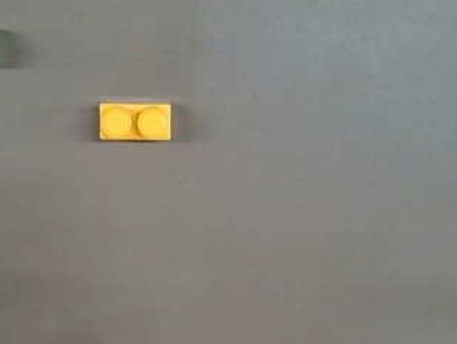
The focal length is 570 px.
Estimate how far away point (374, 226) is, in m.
0.560
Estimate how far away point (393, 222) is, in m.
0.559
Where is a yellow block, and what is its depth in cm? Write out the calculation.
Position in the image: (122, 121)
Edges: (101, 122), (171, 122)
Span in pixels = 171 − 101 = 70 px
Real span ≈ 6.0 cm
Depth = focal length × real span ÷ span in pixels = 570 × 6.0 ÷ 70 = 48.9 cm
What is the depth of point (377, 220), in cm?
55.9
